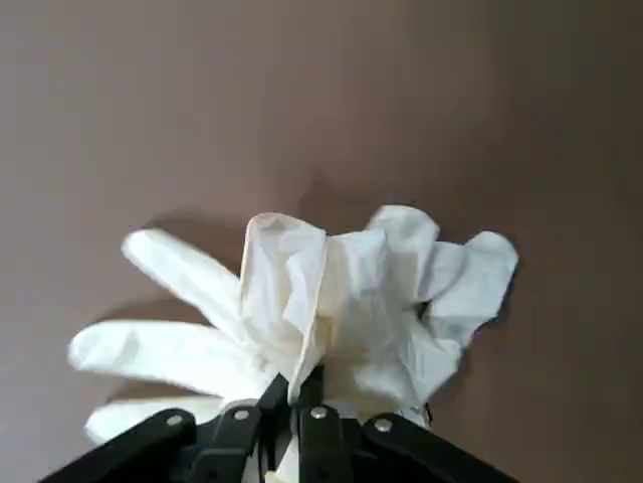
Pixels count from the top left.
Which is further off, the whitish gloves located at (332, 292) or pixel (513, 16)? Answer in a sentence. Looking at the whitish gloves located at (332, 292) and pixel (513, 16), the one further back is pixel (513, 16).
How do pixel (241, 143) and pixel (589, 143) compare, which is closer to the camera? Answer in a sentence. From the camera's viewpoint, the closer of pixel (241, 143) and pixel (589, 143) is pixel (241, 143).
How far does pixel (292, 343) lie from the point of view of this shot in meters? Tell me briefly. Pixel (292, 343) appears at a camera distance of 0.153 metres.
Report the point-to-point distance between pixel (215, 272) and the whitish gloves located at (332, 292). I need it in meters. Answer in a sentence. A string stretched from pixel (215, 272) to the whitish gloves located at (332, 292) would measure 0.052 metres.
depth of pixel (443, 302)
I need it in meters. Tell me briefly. From the lens, pixel (443, 302) is about 0.170 metres away.
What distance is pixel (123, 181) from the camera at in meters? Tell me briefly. The distance between the lens and pixel (123, 181) is 0.164 metres.
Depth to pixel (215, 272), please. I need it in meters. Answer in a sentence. Seen from the camera, pixel (215, 272) lies at a depth of 0.164 metres.
